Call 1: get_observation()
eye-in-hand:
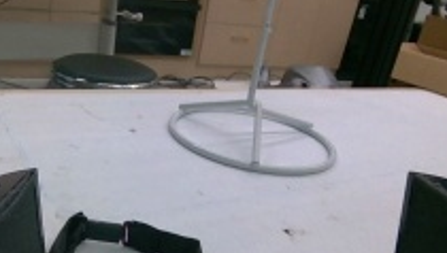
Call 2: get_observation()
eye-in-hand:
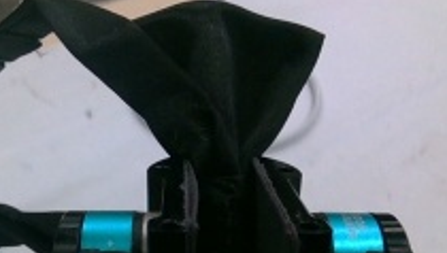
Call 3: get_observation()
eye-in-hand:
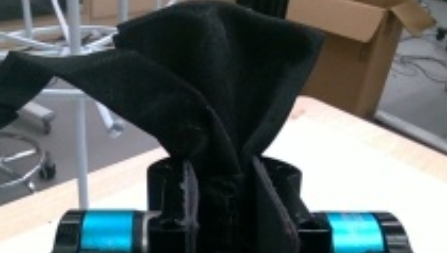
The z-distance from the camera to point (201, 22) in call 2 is 0.09 metres.
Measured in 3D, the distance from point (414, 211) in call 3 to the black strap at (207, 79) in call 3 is 0.47 metres.
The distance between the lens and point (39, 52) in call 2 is 0.36 metres.
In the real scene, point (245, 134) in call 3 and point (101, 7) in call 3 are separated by 2.91 metres, point to point.
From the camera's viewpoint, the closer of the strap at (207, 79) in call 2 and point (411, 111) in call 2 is the strap at (207, 79) in call 2.
